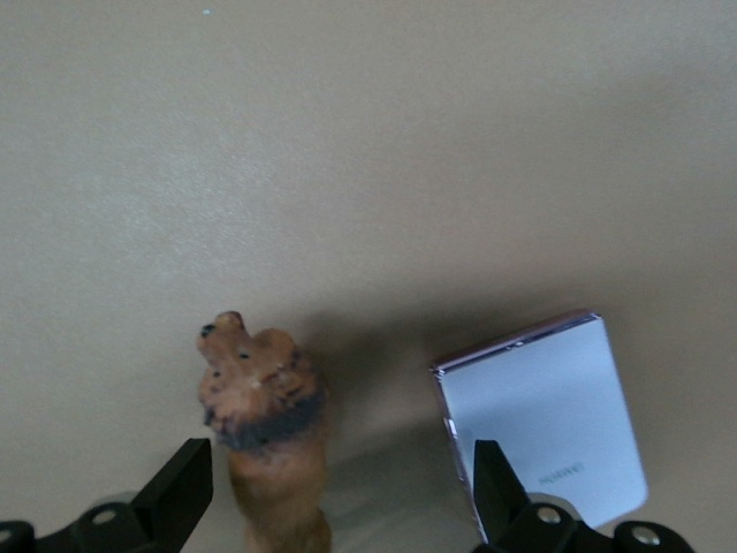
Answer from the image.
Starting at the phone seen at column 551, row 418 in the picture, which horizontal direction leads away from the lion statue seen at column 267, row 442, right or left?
right
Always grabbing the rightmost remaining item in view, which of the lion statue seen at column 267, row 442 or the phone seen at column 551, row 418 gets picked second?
the lion statue
